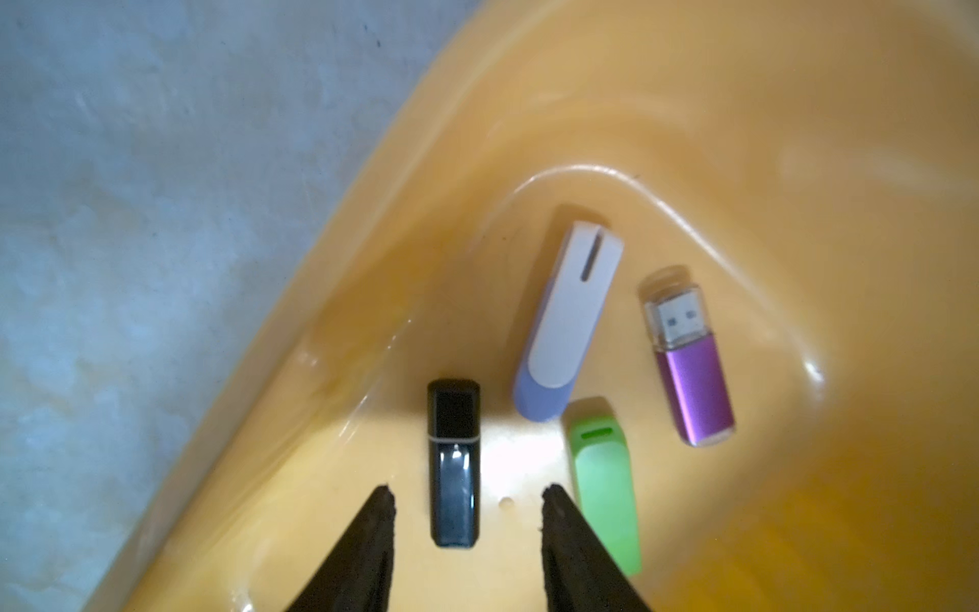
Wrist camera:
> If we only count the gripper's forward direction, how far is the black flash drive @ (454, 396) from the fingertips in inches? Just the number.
0.9
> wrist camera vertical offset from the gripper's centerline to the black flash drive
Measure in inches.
up by 0.6
